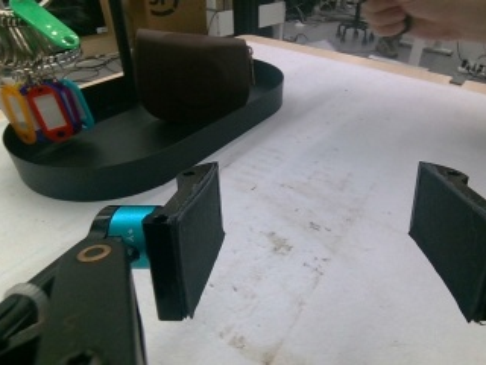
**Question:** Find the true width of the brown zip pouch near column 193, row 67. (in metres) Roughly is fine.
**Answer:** The brown zip pouch near column 193, row 67 is roughly 0.11 metres across.

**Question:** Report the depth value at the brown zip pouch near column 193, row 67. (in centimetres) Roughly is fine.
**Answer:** From where the picture was taken, the brown zip pouch near column 193, row 67 is about 31 centimetres away.

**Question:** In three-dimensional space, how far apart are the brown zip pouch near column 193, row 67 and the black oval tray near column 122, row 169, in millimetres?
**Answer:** A straight line from the brown zip pouch near column 193, row 67 to the black oval tray near column 122, row 169 would be 123 millimetres long.

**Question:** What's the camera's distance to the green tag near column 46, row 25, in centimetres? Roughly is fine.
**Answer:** The green tag near column 46, row 25 appears at a camera distance of 24 centimetres.

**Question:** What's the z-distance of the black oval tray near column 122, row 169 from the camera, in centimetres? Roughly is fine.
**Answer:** Measured from the camera, the black oval tray near column 122, row 169 is 24 centimetres away.

